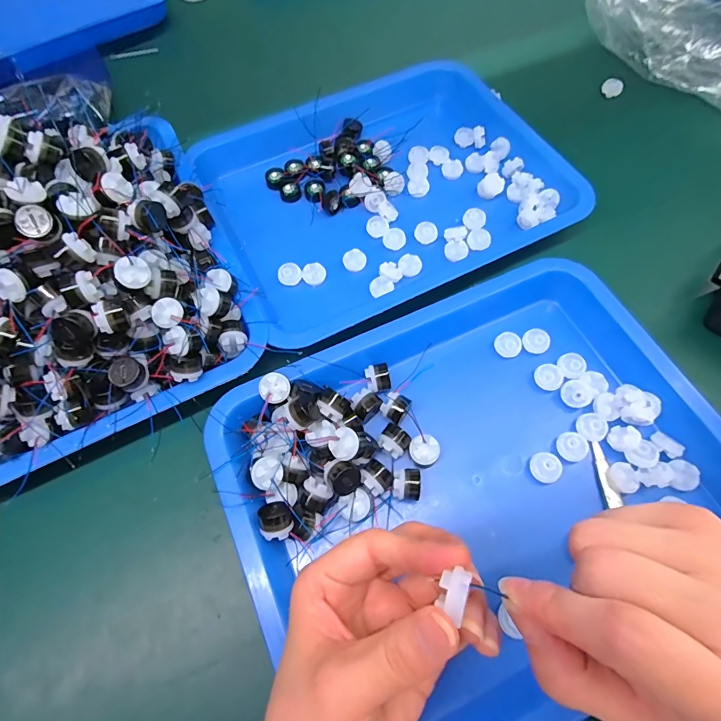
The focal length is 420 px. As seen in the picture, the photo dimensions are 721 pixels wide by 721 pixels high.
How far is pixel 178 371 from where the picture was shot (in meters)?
0.299

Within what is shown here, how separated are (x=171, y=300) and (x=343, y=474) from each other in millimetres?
172

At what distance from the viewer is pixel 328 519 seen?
0.929 ft

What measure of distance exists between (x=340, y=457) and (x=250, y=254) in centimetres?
22.1

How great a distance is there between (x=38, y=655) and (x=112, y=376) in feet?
0.593

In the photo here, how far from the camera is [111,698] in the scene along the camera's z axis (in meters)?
0.257

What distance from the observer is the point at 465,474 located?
0.306m

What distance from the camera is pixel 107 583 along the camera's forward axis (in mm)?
283

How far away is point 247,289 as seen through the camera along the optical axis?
338mm

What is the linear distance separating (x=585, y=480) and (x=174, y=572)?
29.5 cm

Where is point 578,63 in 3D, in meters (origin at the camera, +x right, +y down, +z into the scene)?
(0.254, -0.346, 0.494)

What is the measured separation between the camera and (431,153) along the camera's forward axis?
1.421 ft

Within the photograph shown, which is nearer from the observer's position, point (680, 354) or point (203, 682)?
point (203, 682)

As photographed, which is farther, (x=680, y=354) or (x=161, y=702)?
(x=680, y=354)

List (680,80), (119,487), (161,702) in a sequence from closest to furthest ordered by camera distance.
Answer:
(161,702)
(119,487)
(680,80)

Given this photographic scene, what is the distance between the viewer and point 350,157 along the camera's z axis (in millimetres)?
417

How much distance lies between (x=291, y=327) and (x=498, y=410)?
0.182 meters

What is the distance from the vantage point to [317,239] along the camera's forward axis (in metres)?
0.400

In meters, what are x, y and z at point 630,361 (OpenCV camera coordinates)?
(0.206, 0.000, 0.323)

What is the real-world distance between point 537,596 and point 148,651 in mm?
255

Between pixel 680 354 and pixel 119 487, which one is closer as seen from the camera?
pixel 119 487

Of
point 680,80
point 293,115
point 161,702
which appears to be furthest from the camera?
point 680,80

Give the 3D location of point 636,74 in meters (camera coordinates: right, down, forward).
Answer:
(0.315, -0.327, 0.485)
